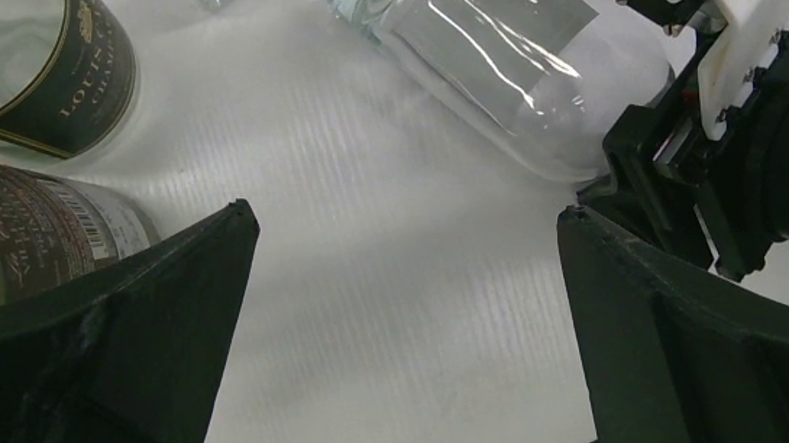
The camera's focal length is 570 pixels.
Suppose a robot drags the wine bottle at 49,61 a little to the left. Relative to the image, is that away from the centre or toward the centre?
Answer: away from the centre
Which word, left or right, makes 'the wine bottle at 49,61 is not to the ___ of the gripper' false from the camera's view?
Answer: left
